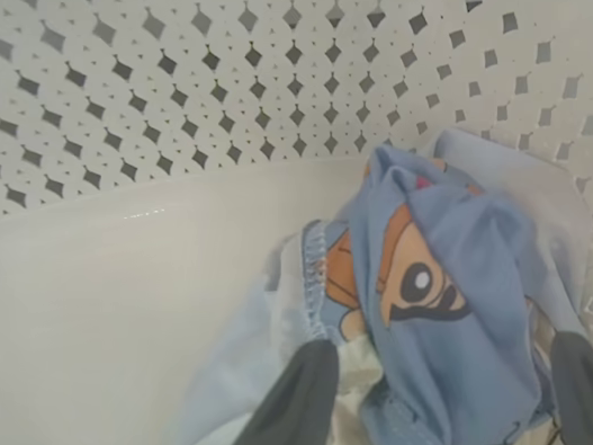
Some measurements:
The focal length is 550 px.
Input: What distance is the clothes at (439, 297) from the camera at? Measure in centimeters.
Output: 13.7 cm
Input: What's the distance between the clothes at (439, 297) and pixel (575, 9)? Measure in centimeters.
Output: 8.7 cm
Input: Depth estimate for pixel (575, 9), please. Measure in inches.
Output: 5.6 in
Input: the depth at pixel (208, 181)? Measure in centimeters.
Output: 23.7 cm
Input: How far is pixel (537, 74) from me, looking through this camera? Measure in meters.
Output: 0.164 m
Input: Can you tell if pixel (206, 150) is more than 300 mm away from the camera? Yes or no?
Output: no
